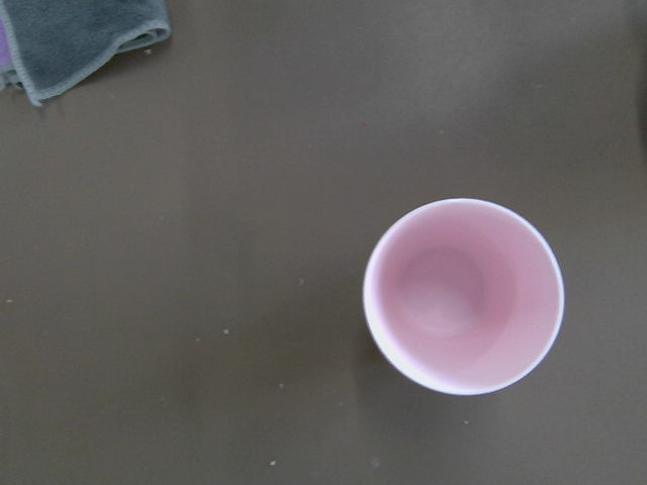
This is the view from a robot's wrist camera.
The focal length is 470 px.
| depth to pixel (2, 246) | 12.2 inches |
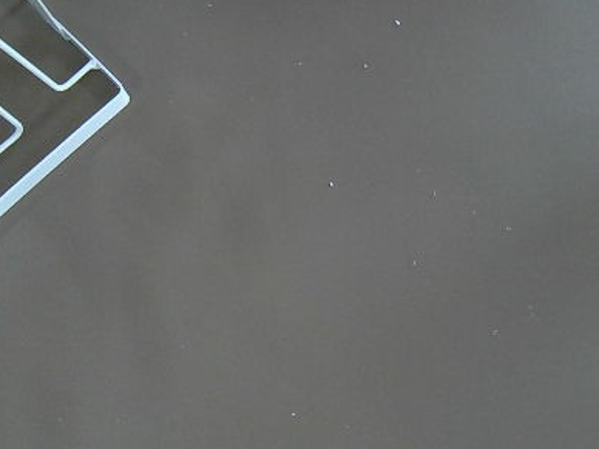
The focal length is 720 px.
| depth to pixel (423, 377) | 15.5 inches |
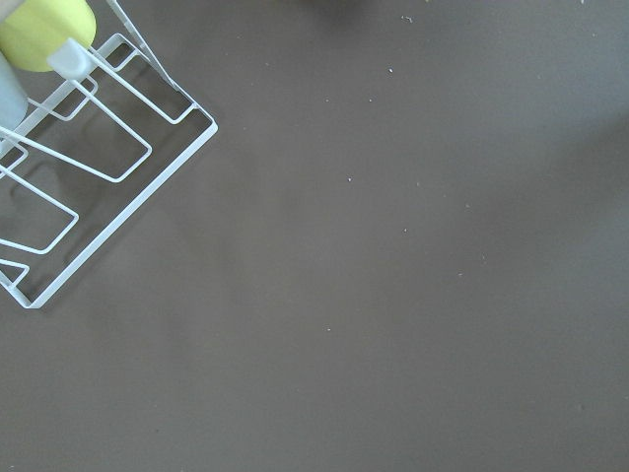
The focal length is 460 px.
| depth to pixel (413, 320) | 15.2 inches |
